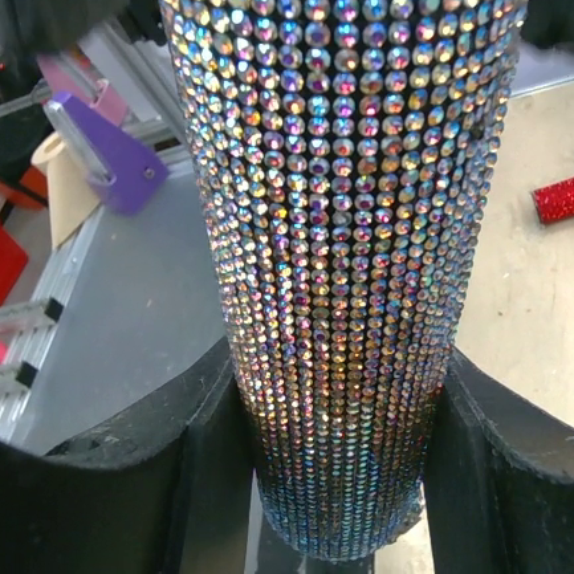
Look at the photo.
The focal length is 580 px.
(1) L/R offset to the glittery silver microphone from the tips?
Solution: right by 2mm
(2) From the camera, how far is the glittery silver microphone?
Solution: around 58mm
